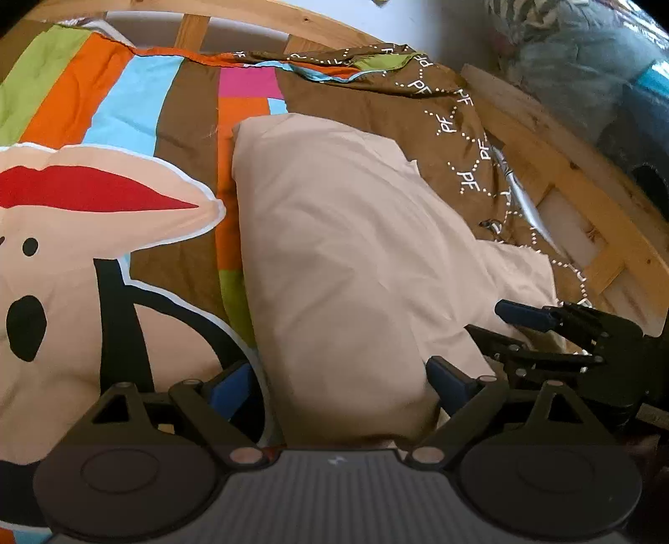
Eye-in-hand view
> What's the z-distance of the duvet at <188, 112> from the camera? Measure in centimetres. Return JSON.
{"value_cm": 27.8}
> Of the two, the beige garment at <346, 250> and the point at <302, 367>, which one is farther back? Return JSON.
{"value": "beige garment at <346, 250>"}
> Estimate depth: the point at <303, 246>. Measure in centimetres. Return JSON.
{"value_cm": 16.3}
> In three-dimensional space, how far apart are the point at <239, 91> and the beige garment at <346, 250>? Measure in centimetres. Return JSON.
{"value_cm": 33.1}
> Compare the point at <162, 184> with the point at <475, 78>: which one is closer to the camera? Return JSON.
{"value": "point at <162, 184>"}
